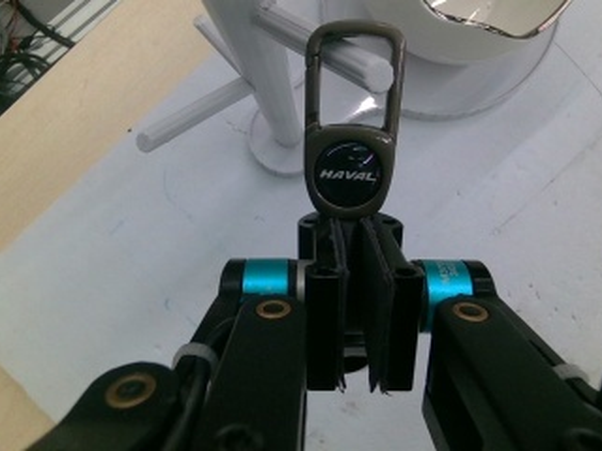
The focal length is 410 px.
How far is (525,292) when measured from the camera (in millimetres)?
295

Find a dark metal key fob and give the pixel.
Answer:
[350,171]

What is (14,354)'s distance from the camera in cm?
30.8

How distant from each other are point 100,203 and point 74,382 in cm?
13.5

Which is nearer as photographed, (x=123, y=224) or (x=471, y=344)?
(x=471, y=344)

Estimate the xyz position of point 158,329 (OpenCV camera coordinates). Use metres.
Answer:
(-0.106, 0.078, 0.305)

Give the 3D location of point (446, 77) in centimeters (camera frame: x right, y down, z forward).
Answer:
(10.3, -10.4, 28.6)

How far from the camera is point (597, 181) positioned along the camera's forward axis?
0.294 meters

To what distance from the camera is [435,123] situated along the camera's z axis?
0.300m

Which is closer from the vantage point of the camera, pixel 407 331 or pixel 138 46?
pixel 407 331

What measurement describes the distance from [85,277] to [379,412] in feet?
0.788

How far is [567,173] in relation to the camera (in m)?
0.295

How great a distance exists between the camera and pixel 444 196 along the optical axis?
29.9 centimetres

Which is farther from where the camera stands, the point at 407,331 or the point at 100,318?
the point at 100,318

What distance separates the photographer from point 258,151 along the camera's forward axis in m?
0.289

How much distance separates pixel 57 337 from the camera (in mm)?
307

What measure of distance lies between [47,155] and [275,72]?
0.233 meters

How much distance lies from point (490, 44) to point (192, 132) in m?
0.206
